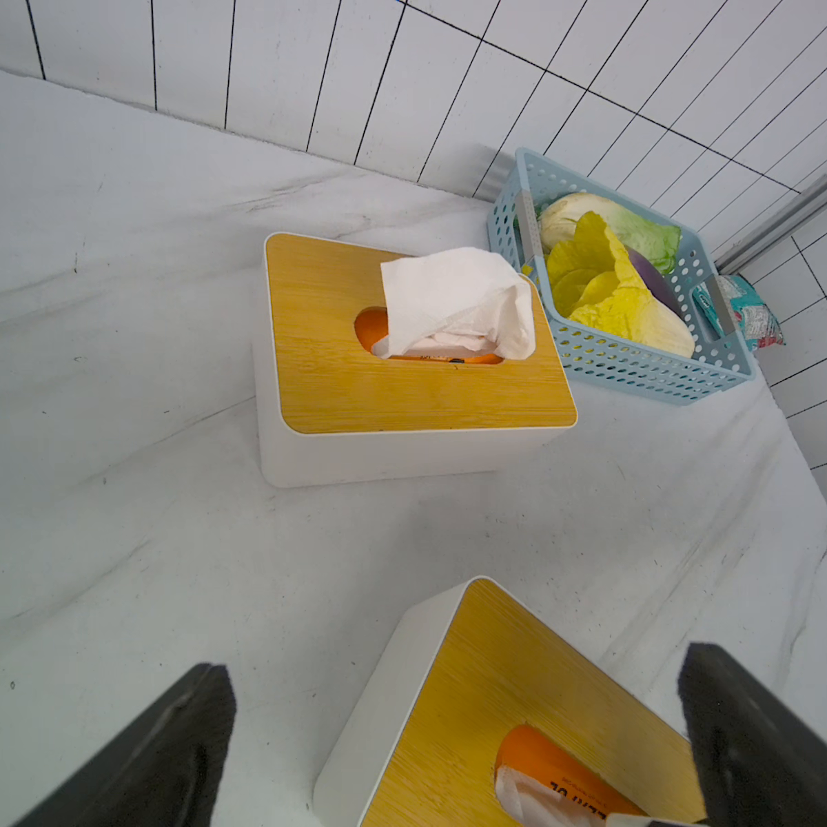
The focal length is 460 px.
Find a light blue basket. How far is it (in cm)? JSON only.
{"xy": [607, 360], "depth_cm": 45.4}
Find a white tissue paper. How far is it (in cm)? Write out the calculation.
Position in the image: (455, 294)
Edges: (453, 358), (454, 249)
Apparent size = sqrt((454 - 453)^2 + (358 - 249)^2) = 109 px
Physical size: about 6.6 cm
Distance from the camera = focal length * physical size / apparent size = 460 * 6.6 / 109 = 27.9 cm
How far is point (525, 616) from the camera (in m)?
0.26
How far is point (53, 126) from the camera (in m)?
0.35
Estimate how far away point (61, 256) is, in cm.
31.4
